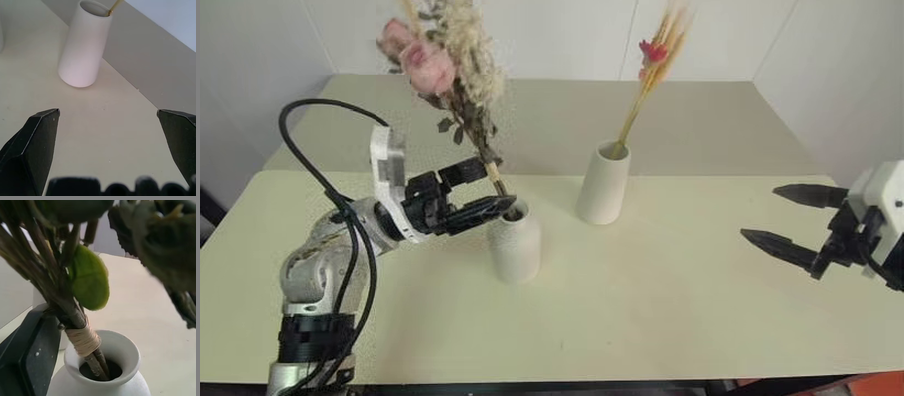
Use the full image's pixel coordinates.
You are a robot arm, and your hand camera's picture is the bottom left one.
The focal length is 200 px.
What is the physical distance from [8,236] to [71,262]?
0.85 inches

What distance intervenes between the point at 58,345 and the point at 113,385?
0.05 metres

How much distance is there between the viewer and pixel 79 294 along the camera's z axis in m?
0.08

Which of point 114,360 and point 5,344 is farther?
point 114,360

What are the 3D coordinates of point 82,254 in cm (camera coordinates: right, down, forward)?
(-0.5, -1.5, 6.9)

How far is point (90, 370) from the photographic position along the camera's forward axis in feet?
0.44

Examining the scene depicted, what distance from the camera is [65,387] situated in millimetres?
129

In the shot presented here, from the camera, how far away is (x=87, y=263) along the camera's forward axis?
0.233 ft

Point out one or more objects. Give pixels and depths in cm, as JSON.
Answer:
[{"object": "twine-bound stems", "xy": [83, 341], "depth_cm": 10.5}]

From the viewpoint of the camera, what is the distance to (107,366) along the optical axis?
0.15 meters

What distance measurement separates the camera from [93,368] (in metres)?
0.13

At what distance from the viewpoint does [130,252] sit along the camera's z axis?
7.4cm

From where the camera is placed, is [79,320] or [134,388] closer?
[79,320]

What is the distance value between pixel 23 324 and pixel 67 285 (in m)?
0.02

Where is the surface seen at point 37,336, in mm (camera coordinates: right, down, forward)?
(-20, 13, 69)

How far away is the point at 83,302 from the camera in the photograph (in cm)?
7.9

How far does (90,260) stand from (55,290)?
17mm
